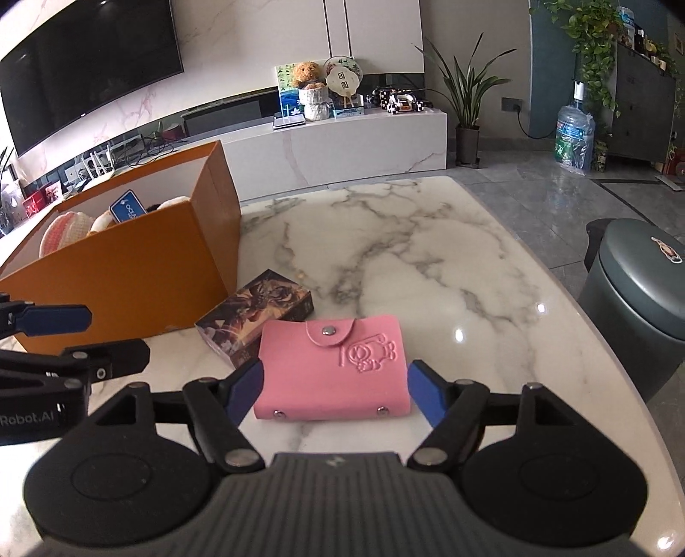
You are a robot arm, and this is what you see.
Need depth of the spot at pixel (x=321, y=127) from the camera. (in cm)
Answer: Around 128.0 centimetres.
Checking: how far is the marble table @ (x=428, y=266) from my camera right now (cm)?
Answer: I'd estimate 30.7 centimetres.
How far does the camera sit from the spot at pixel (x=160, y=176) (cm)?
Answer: I'd estimate 36.7 centimetres.
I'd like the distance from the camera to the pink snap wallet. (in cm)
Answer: Around 20.6 centimetres.
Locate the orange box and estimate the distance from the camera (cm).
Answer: (x=128, y=274), 22.6 centimetres
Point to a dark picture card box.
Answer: (x=257, y=319)
